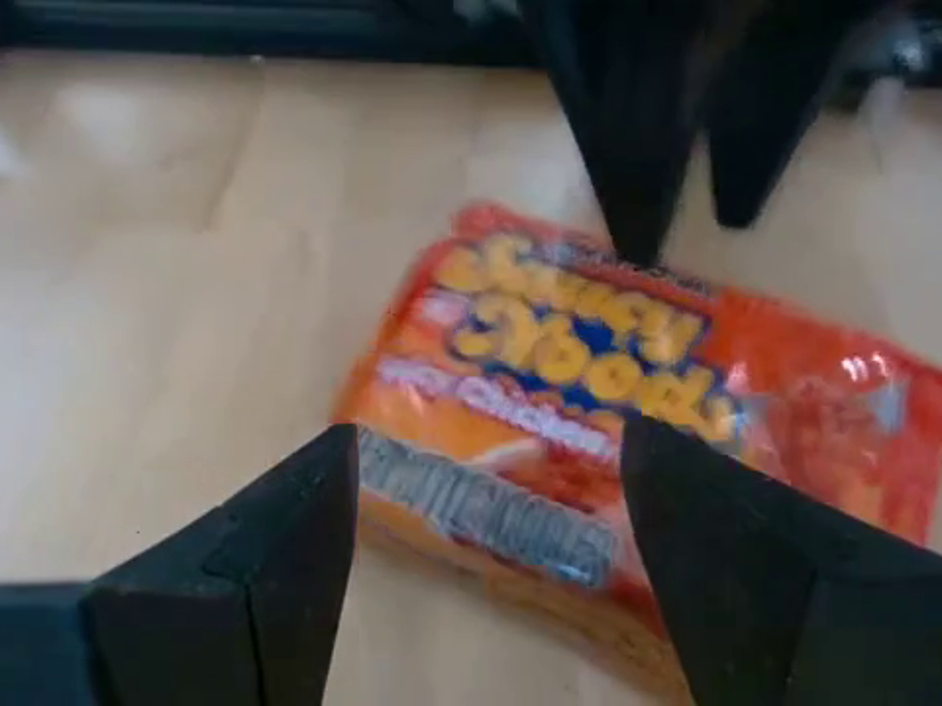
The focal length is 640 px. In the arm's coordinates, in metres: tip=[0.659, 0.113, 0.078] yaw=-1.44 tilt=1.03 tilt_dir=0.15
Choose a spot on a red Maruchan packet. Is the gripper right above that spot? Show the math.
Red Maruchan packet: pixel (546, 340)
Going straight down, the gripper lands at: (472, 564)
Gap right in the picture ~ 0.023 m
Gap up in the picture ~ 0.058 m
Picture right, in the arm's axes = (cos(yaw), sin(yaw)) = (cos(-1.44), sin(-1.44)) = (0.130, -0.991)
Picture up, in the arm's axes = (-sin(yaw), cos(yaw)) = (0.991, 0.130)
Move = gap right * picture right + gap up * picture up = 0.023 * (0.130, -0.991) + 0.058 * (0.991, 0.130) = (0.060, -0.015) m
Goal = tip + move = (0.659, 0.113) + (0.060, -0.015) = (0.719, 0.098) m
Length of the move = sqrt(0.060**2 + (-0.015)**2) = 0.062 m
Lined up (within 0.02 m)? 0.062 >= 0.02, so no
